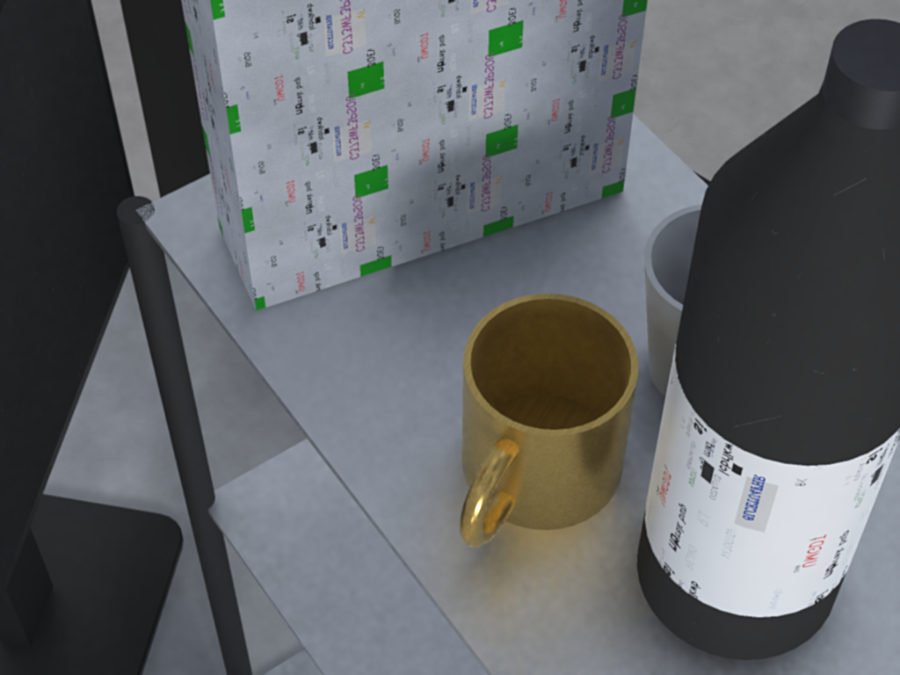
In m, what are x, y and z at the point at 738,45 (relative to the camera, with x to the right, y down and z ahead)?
(0.495, -0.501, 2.925)

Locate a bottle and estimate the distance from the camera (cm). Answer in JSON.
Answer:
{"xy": [783, 369], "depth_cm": 55.8}

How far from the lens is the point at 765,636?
707 millimetres

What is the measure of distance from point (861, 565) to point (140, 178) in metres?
2.133

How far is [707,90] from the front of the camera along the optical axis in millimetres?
2862

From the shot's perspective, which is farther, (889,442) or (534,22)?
(534,22)

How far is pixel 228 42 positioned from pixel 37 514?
81.4 cm

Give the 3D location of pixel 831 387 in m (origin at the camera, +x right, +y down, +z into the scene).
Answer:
(0.125, 0.016, 0.560)

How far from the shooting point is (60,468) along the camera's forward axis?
4.774 ft

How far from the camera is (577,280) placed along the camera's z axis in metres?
0.845

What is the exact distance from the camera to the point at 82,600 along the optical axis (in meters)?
1.369

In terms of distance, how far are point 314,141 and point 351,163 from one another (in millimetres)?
27

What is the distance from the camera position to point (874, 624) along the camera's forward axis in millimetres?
734

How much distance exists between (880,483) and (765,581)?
0.060 metres

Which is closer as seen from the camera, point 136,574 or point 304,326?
point 304,326

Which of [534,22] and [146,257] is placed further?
[146,257]

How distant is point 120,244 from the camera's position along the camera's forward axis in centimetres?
138.3

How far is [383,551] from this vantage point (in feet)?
3.537
